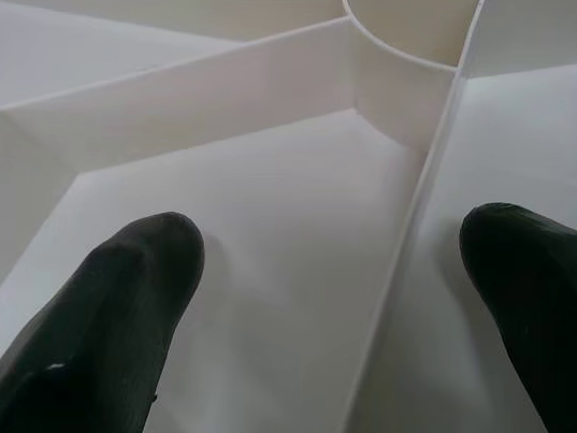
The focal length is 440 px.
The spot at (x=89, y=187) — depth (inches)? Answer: In this image, the depth of the spot at (x=89, y=187) is roughly 5.8 in.
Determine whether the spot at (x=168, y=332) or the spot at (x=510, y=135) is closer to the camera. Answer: Of the spot at (x=168, y=332) and the spot at (x=510, y=135), nearest the camera position is the spot at (x=168, y=332).
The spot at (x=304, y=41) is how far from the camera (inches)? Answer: The spot at (x=304, y=41) has a depth from the camera of 5.0 in.
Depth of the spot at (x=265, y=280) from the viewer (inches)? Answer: The camera depth at the spot at (x=265, y=280) is 4.4 in.
